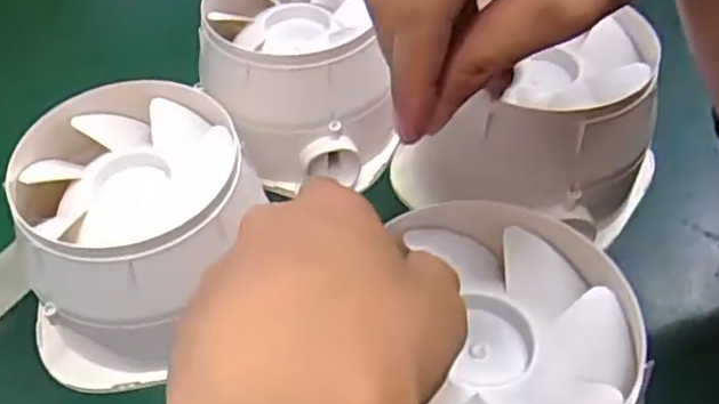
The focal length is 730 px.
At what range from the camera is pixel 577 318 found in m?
0.30

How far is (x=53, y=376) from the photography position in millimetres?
371

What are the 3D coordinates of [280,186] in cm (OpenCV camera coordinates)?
(-5.0, -1.0, 45.4)

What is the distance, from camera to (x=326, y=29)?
444mm

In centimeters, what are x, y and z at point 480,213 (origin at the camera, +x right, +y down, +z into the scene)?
(5.2, 0.5, 32.5)

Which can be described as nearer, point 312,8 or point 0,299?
point 0,299

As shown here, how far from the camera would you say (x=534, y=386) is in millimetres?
283

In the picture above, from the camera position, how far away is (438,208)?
321 mm

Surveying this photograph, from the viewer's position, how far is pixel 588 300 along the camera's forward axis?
0.988 ft

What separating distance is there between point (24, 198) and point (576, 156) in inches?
10.86

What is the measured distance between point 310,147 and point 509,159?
11.8cm

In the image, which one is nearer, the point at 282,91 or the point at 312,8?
the point at 282,91

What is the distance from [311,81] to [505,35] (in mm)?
191

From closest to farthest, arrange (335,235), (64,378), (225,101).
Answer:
(335,235), (64,378), (225,101)

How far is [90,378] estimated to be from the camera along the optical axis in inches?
14.54

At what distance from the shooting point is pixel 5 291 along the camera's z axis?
16.05 inches

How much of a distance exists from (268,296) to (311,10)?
12.58 inches

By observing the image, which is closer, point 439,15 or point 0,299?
point 439,15

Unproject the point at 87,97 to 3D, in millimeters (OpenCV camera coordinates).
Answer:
(-145, -56, 374)

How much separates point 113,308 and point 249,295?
181mm

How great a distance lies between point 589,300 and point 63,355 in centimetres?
26.0

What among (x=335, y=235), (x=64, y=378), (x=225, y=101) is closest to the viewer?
(x=335, y=235)

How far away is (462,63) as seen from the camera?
23.4 centimetres
